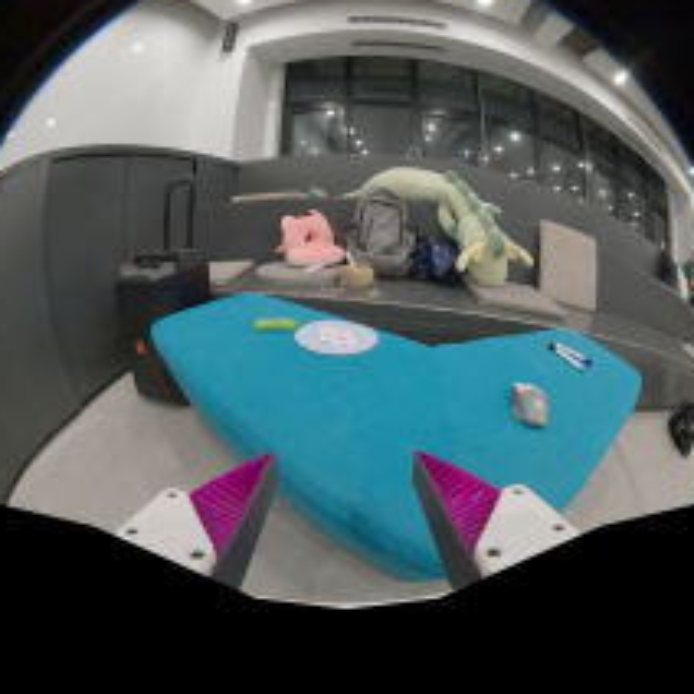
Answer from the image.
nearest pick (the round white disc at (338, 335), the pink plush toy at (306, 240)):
round white disc
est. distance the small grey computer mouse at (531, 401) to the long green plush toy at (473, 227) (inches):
39.2
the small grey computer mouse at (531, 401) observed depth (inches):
16.1
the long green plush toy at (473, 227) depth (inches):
44.6
